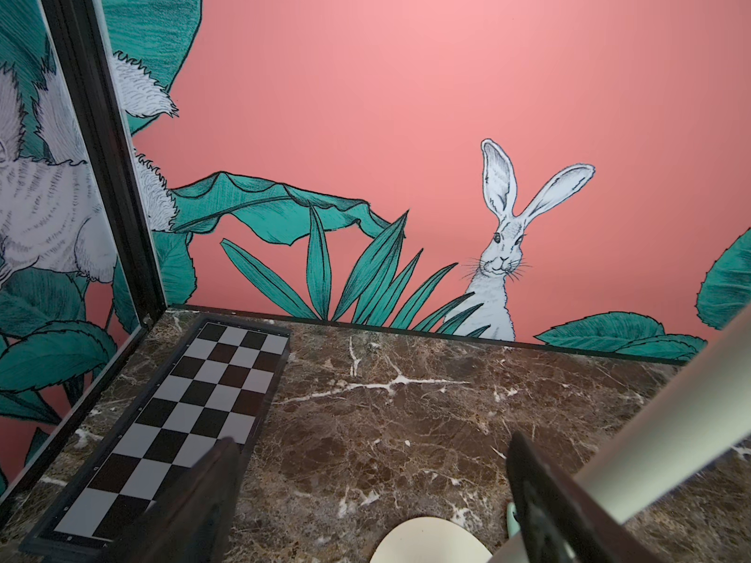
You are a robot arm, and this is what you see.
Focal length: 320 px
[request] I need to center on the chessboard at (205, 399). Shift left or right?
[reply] Left
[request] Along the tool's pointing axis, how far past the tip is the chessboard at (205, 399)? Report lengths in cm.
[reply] Approximately 18 cm
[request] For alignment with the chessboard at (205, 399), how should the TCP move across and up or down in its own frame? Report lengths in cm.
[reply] Left: 17 cm, down: 17 cm
